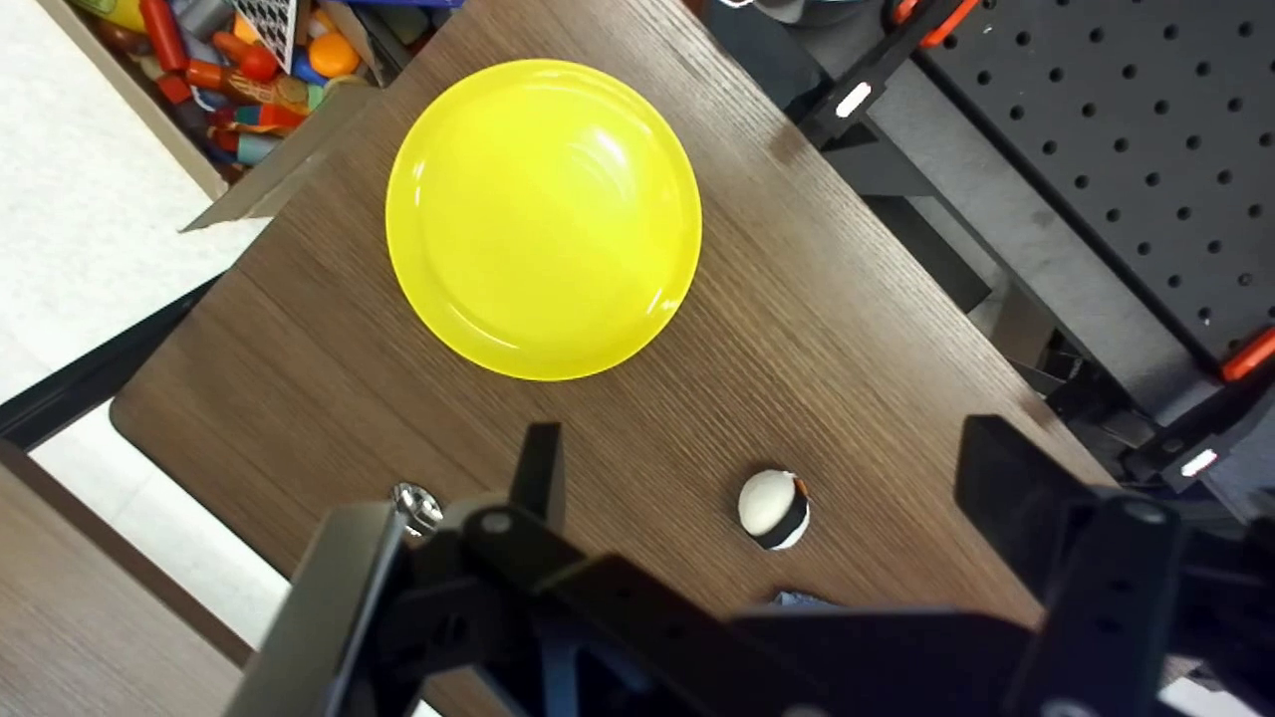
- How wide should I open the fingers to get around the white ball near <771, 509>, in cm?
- 4 cm
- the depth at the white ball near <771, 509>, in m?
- 0.45 m
